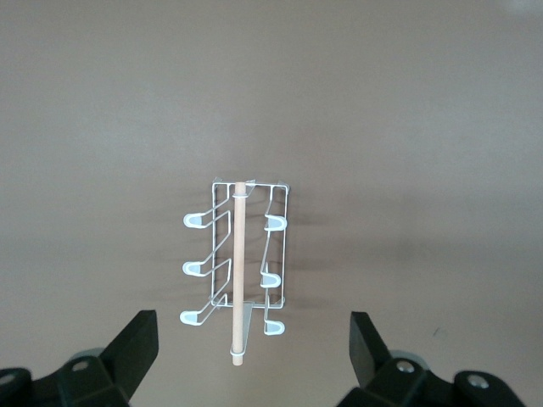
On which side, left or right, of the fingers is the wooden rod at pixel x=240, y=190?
left
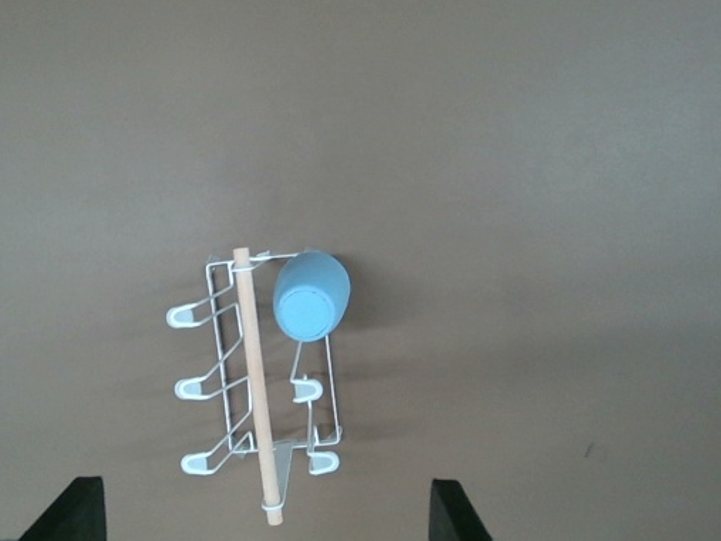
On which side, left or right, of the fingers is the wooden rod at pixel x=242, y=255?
left
